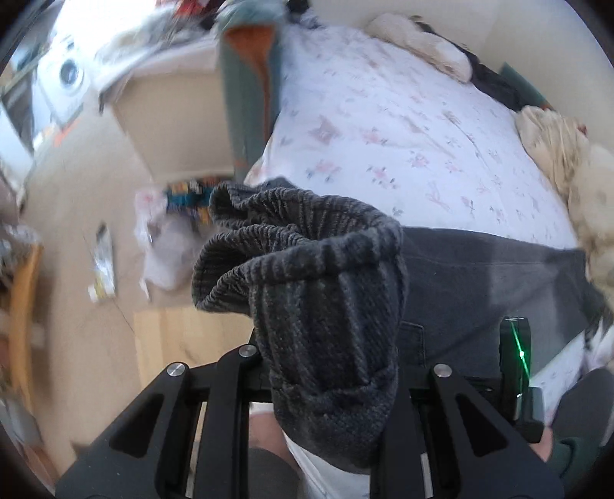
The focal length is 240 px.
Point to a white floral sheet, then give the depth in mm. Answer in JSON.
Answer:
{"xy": [384, 115], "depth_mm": 416}

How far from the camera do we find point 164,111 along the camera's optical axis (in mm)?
448

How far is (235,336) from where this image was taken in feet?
1.694

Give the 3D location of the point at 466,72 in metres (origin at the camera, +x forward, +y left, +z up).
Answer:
(0.716, -0.774, 0.847)

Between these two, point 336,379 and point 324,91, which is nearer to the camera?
point 336,379

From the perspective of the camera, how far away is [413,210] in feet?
1.060

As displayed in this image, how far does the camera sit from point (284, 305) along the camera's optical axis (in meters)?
0.060

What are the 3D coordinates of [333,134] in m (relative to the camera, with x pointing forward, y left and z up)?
(0.364, -0.043, 0.188)

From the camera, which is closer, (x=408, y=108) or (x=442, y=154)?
(x=442, y=154)

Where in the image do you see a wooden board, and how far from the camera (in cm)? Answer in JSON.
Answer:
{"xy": [184, 338], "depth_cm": 49.3}

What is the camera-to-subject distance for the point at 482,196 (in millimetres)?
376

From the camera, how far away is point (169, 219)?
0.620m

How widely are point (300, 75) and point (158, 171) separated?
1.796ft

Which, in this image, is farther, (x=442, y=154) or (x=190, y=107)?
(x=190, y=107)

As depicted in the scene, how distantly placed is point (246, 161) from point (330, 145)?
0.514ft

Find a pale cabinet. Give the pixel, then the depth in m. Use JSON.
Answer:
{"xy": [173, 127], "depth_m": 0.505}

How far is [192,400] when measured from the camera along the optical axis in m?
0.061

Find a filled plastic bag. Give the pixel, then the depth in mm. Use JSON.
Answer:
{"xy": [165, 246], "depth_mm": 614}

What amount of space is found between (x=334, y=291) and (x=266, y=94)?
1.057ft

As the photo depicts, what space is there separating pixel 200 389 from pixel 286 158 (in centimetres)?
31.1

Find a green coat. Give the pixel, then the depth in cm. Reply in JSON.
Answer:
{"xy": [250, 96], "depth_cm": 27.8}

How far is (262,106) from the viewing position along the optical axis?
297 millimetres

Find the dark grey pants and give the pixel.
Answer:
(480, 284)
